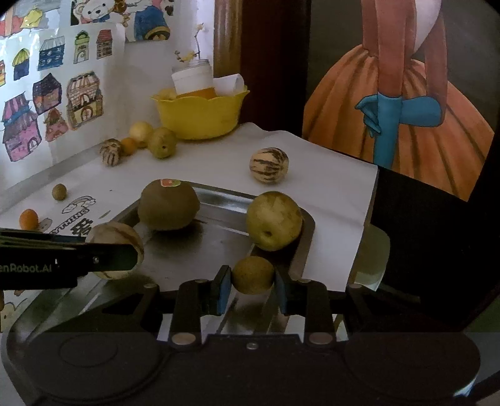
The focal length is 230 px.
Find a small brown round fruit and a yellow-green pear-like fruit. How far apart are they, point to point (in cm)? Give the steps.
Small brown round fruit: at (252, 274), depth ~ 13.2 cm
Yellow-green pear-like fruit: at (273, 221), depth ~ 18.6 cm
Difference in the image plane ~ 3.4 cm
Depth difference = 18.6 - 13.2 = 5.4 cm
Total distance = sqrt(difference in the image plane**2 + depth difference**2) = sqrt(3.4**2 + 5.4**2) = 6.4 cm
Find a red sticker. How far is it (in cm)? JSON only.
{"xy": [169, 183], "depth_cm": 22.1}
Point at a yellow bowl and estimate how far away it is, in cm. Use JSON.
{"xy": [199, 117], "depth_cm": 39.2}
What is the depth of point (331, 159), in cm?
40.7
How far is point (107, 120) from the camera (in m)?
0.376
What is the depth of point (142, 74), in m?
0.401
